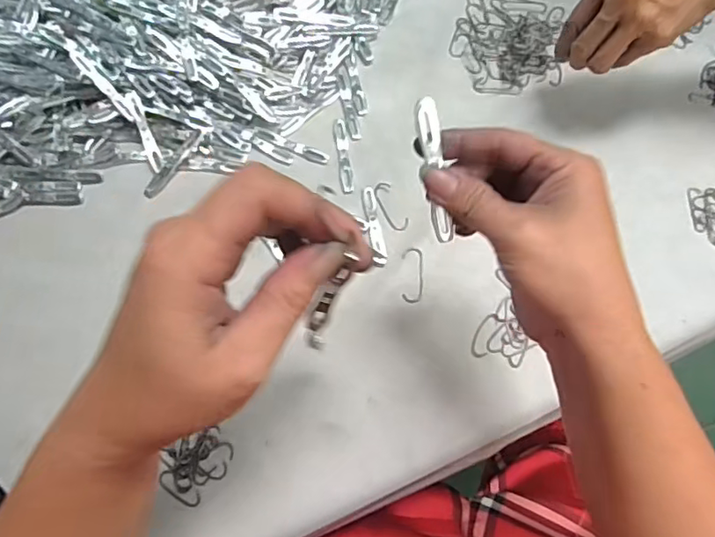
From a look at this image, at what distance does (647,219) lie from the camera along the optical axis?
46.6 cm

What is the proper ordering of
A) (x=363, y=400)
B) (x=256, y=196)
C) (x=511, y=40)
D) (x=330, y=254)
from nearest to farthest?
(x=256, y=196) < (x=330, y=254) < (x=363, y=400) < (x=511, y=40)

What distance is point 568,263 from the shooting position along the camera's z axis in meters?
0.23

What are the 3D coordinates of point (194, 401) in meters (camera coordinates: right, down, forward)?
(-0.055, 0.045, 0.193)

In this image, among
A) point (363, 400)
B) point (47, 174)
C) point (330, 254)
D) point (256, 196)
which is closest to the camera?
point (256, 196)

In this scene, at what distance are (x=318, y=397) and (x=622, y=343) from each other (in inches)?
9.50

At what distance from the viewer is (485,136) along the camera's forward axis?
0.870ft

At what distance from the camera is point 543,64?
511 millimetres

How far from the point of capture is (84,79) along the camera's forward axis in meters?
0.47

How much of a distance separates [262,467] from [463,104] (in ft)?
1.14

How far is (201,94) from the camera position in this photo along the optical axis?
0.48m

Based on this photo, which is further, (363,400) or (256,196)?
(363,400)

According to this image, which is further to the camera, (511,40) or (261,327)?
(511,40)

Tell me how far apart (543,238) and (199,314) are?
0.469 ft

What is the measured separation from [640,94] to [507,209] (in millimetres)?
343

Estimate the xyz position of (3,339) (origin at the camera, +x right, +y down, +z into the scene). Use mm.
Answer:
(-260, 52, 428)

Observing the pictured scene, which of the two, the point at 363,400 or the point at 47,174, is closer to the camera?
the point at 363,400

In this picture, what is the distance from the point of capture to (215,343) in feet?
0.65

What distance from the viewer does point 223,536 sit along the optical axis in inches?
15.15

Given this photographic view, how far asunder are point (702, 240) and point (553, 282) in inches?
12.02

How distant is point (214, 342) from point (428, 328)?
25.8 centimetres

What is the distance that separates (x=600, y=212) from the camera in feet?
0.80

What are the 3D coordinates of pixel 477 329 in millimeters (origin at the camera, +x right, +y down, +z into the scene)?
(94, 48, 431)
